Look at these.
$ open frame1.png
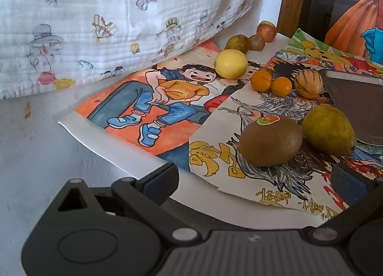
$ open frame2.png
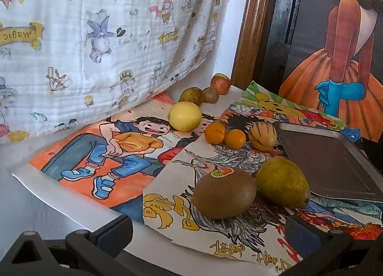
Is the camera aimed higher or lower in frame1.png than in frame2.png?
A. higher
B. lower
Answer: B
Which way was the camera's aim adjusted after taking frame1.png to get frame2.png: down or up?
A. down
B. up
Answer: B
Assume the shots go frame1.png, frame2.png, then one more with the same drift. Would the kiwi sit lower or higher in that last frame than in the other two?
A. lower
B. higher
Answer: A
